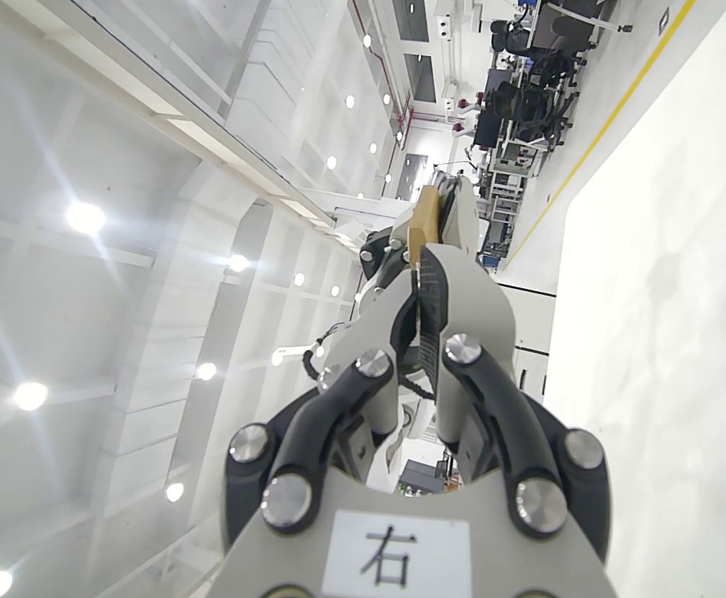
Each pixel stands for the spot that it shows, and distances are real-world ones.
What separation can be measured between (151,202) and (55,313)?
1.20 m

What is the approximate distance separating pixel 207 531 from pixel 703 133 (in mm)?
5901

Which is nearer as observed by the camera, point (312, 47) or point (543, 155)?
point (312, 47)

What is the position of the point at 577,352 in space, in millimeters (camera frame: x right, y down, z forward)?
(284, 71, 426)

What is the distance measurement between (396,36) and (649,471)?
6.96 m

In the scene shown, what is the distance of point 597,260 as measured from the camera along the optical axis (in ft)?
1.29

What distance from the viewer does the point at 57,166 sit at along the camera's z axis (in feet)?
8.44

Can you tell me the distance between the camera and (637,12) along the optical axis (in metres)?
1.94

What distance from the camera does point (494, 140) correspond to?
468.6 centimetres

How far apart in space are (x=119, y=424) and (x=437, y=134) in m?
6.23

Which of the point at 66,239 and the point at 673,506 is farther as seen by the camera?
the point at 66,239

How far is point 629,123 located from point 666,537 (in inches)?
104.32

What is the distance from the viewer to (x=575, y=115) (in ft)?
10.98

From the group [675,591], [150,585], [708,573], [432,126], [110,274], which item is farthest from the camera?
[432,126]

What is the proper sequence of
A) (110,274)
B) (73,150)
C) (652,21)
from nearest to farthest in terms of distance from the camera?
(652,21)
(73,150)
(110,274)

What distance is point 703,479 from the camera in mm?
181

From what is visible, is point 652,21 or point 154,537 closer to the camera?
point 652,21

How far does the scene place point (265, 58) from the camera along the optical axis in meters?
3.77

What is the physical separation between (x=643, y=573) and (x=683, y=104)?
37.5cm

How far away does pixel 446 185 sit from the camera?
0.18m

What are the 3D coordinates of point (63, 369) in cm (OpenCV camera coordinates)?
(-243.7, 57.3, 295.5)

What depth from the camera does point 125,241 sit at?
3151 millimetres

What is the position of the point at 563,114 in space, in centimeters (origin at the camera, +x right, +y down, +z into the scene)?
(246.6, -226.1, 371.9)
